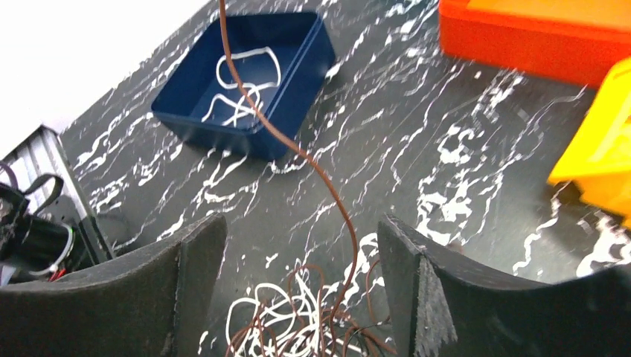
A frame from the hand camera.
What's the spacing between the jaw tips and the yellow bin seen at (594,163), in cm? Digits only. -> 20.0
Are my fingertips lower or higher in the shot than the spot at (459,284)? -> higher
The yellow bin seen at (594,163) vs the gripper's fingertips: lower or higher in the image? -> higher
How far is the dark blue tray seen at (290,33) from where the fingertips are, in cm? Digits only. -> 36.3
